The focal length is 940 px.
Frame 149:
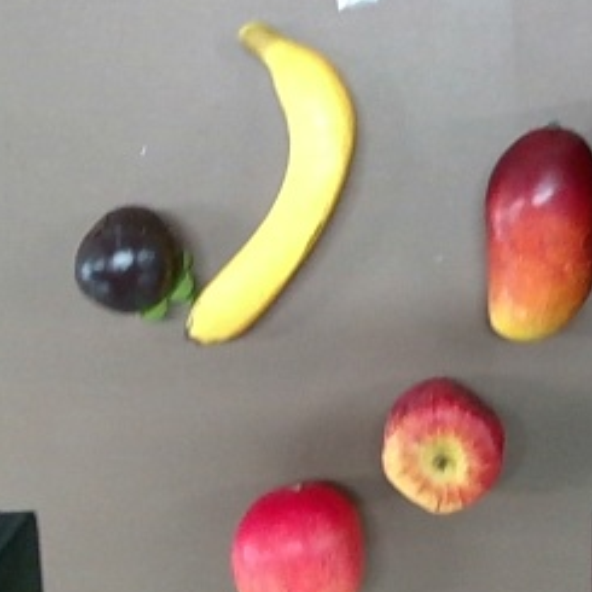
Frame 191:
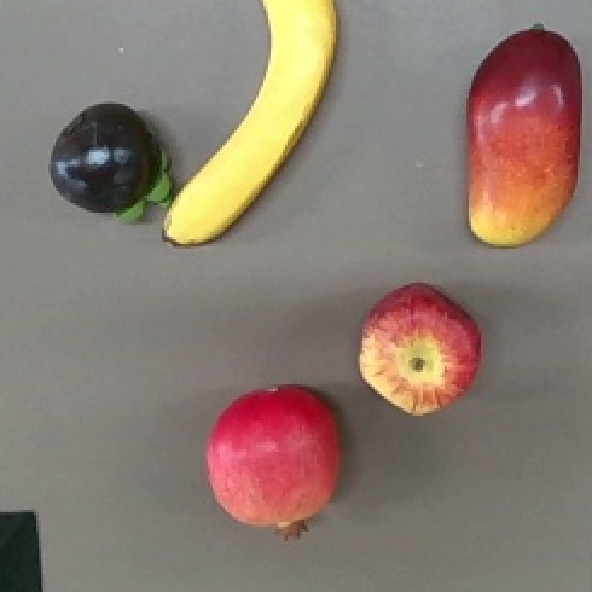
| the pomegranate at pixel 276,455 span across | 77 mm. |
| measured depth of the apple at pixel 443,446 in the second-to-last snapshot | 511 mm. |
